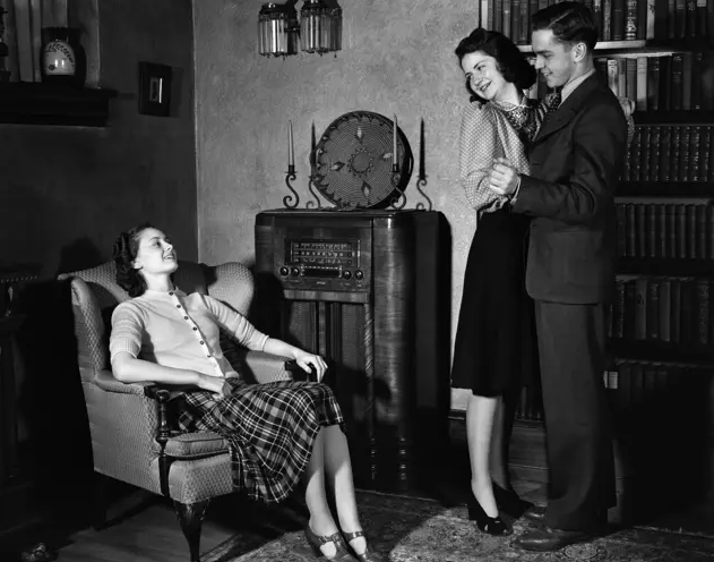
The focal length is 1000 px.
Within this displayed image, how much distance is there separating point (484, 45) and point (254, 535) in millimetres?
1864

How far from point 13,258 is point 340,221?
1.25 m

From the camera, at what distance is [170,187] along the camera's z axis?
455 cm

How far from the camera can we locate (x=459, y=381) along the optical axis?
3.47 metres

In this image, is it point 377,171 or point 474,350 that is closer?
point 474,350

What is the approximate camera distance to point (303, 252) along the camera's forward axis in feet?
13.4

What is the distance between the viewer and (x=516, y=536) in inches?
138

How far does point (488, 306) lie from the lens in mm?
3411

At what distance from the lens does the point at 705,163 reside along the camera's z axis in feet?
13.0

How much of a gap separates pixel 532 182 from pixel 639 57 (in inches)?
51.0

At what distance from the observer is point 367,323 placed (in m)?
3.98

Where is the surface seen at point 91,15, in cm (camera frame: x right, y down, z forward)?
(-106, -106, 397)

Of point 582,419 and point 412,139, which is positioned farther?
point 412,139

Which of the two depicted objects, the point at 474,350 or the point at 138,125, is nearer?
the point at 474,350

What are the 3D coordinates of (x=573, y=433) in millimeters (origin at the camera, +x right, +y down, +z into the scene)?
(699, 492, 3246)

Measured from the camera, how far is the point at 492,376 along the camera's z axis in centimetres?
341

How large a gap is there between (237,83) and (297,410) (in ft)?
6.57

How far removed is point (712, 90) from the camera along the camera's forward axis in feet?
12.8

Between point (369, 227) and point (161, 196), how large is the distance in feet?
3.57

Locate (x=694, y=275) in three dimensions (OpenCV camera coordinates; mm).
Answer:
(1404, -21, 4186)

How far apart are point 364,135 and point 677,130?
128 cm
